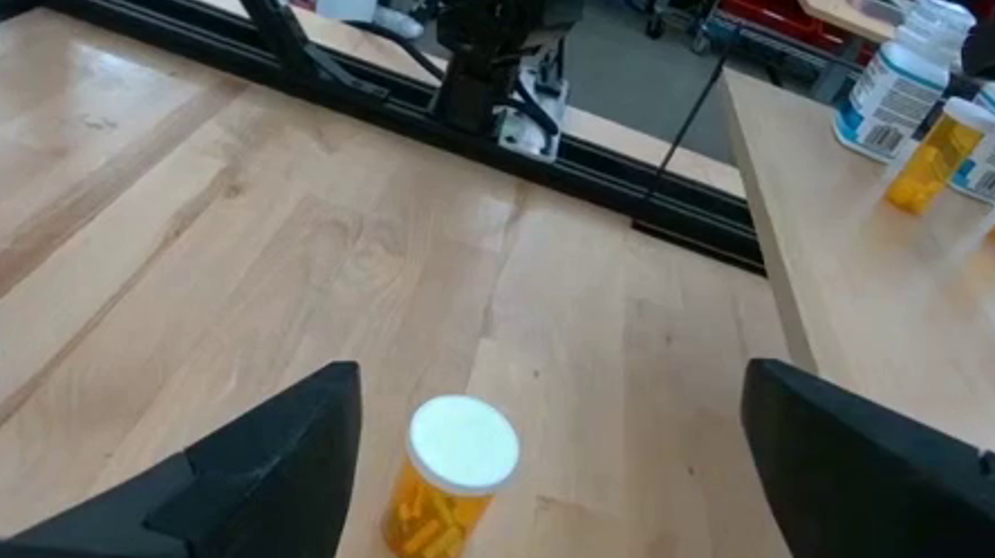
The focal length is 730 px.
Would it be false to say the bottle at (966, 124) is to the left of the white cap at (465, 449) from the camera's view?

yes

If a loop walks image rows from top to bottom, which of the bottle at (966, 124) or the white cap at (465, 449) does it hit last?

the white cap

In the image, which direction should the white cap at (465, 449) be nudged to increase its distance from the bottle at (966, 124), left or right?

left

